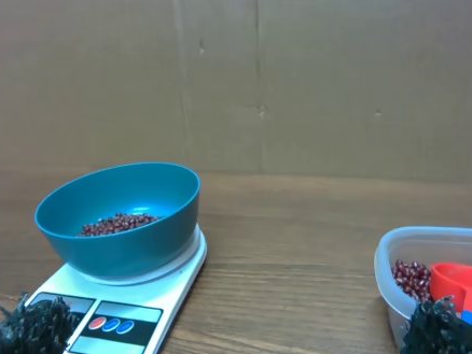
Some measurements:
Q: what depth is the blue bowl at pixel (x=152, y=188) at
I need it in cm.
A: 44.6
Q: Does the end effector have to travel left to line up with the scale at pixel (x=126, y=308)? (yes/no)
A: yes
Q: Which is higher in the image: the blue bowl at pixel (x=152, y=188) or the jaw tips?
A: the blue bowl at pixel (x=152, y=188)
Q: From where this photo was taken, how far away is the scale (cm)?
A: 32.9
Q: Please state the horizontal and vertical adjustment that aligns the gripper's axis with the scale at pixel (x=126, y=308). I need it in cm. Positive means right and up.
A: -11.0, -16.5
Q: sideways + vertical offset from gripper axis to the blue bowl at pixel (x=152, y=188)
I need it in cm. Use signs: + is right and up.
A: -11.6, -11.0
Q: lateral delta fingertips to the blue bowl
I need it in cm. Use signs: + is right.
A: -11.6
